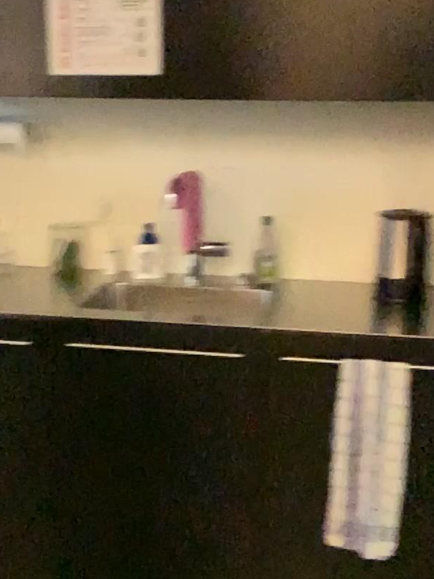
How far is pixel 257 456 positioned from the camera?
9.47ft

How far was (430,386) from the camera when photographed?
9.14 ft

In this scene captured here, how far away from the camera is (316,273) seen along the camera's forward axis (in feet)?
11.2

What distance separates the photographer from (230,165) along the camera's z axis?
11.0ft

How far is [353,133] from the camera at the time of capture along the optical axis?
10.8ft

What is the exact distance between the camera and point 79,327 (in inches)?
115

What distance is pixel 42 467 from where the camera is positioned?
299 cm

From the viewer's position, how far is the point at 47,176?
136 inches
